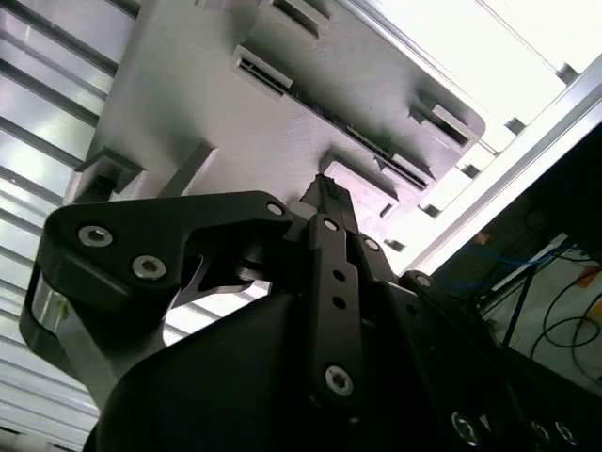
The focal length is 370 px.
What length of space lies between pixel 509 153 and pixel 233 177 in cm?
19.2

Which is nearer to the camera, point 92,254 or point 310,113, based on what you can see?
point 92,254

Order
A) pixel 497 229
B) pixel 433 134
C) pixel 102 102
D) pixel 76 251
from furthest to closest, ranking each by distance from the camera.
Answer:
pixel 497 229
pixel 102 102
pixel 433 134
pixel 76 251

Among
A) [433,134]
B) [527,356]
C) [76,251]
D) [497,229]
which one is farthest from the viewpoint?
[527,356]

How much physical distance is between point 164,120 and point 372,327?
208mm

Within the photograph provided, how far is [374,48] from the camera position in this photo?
219 millimetres

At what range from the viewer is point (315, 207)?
0.480ft

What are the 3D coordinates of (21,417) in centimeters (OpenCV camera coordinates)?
(-34.2, 23.9, 45.2)

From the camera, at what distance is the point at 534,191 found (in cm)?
111.9

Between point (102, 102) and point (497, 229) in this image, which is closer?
point (102, 102)

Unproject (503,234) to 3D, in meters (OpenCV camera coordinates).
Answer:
(0.667, 0.036, 1.211)

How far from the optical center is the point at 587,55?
0.221 m

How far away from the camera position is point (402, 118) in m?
0.240

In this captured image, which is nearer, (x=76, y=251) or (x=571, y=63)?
(x=76, y=251)

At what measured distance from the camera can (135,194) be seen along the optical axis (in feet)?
0.896

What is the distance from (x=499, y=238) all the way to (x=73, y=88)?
4.186 ft

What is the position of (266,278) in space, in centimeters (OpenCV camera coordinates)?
(-1.0, 1.7, 11.6)

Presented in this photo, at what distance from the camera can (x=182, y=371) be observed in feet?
0.204

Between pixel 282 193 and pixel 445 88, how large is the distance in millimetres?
127

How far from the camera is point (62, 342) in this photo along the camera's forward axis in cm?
7.9

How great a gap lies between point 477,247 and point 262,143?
46.19 inches

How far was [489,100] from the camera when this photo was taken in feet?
0.776

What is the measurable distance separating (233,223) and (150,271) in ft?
0.103
